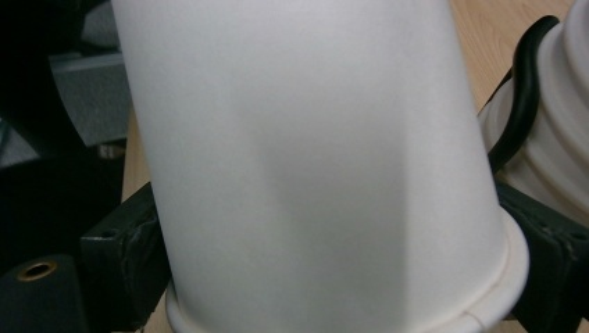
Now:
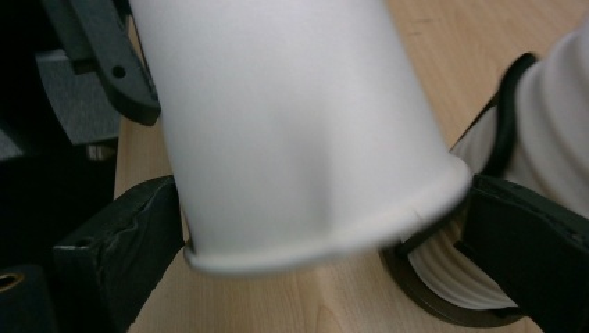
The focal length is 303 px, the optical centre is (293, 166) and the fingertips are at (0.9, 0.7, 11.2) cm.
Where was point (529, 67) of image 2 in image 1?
[550, 29]
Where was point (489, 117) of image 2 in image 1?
[506, 88]
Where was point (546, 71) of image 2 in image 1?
[570, 30]
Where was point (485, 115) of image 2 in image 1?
[501, 88]
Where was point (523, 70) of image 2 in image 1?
[543, 33]
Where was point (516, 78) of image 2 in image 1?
[536, 42]
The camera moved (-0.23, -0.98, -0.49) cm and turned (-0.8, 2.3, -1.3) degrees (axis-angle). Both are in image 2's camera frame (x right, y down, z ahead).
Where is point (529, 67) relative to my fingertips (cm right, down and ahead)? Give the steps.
Match in image 1: (550, 29)
Lens distortion: small
Corrected for the turn = (550, 29) rotated by (0.8, -2.3, 1.3) degrees = (534, 34)
Shift in y = 34 − 67 = -33 px
Pixels from centre = 34 − 166 = -132 px
Depth = (focal length × move down − pixels from centre × move ahead) ÷ shift = (303 × (-0.98) − (-132) × (-0.49)) ÷ (-33) = (-296.94 − 64.68) ÷ (-33) = -361.62 ÷ (-33) = 11.0 cm
Right of the camera = (x − centre x) × depth ÷ focal length = (529 − 293) × 11.0 ÷ 303 = 8.6 cm
Down from the camera = (y − centre y) × depth ÷ focal length = (67 − 166) × 11.0 ÷ 303 = -3.6 cm
From the fingertips = (right, down, depth) − fingertips = (8.6, -3.6, 11.0) − (0.9, 0.7, 11.2) = (7.7, -4.3, -0.2) cm
Between the fingers? no
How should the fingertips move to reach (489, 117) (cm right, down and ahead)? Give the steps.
Match in image 1: (506, 88)
Lens distortion: small
Corrected for the turn = (506, 88) rotated by (0.8, -2.3, 1.3) degrees = (491, 90)
Shift in y = 90 − 117 = -27 px
Pixels from centre = 90 − 166 = -76 px
Depth = (focal length × move down − pixels from centre × move ahead) ÷ shift = (303 × (-0.98) − (-76) × (-0.49)) ÷ (-27) = (-296.94 − 37.24) ÷ (-27) = -334.18 ÷ (-27) = 12.4 cm
Right of the camera = (x − centre x) × depth ÷ focal length = (489 − 293) × 12.4 ÷ 303 = 8.0 cm
Down from the camera = (y − centre y) × depth ÷ focal length = (117 − 166) × 12.4 ÷ 303 = -2.0 cm
From the fingertips = (right, down, depth) − fingertips = (8.0, -2.0, 12.4) − (0.9, 0.7, 11.2) = (7.1, -2.7, 1.2) cm
Between the fingers? no
